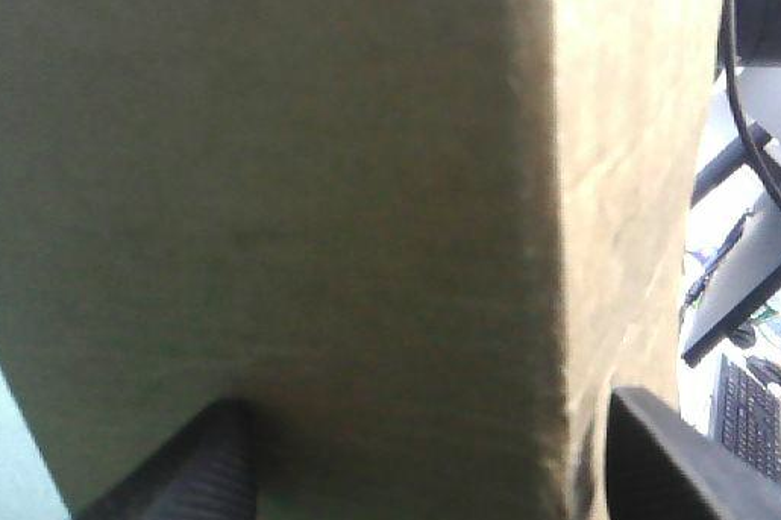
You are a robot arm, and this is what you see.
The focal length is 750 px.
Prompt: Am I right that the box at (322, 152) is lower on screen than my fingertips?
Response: no

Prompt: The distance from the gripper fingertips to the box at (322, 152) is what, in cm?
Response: 5.3

